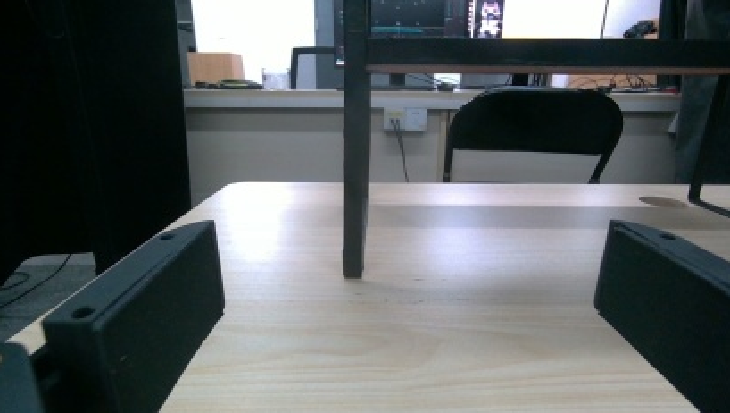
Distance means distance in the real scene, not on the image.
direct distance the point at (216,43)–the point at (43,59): 125.4 inches
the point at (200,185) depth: 62.5 inches
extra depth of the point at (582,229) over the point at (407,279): 3.6 inches
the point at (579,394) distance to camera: 7.0 inches
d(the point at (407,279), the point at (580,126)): 35.0 inches
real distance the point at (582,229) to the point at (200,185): 59.3 inches
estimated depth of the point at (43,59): 46.7 inches
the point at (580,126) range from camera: 37.9 inches
